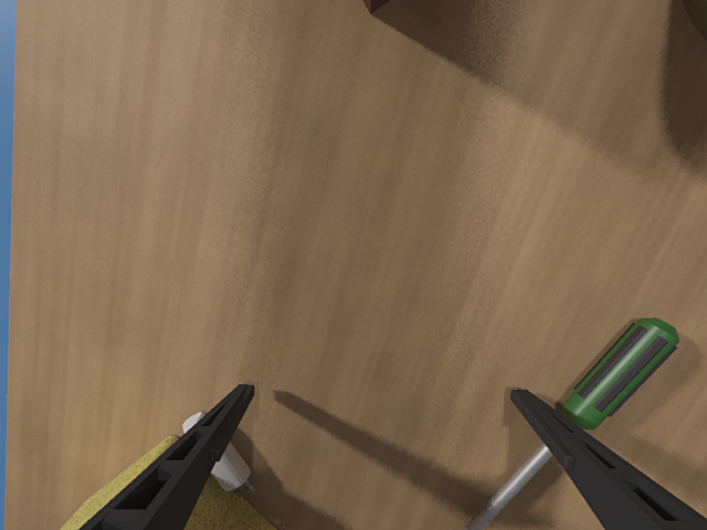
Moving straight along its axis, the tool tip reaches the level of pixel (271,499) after 0.008 m.
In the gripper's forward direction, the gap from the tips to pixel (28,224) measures 0.005 m.
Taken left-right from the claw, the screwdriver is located 0.073 m to the right.
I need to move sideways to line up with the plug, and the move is 0.059 m to the left.
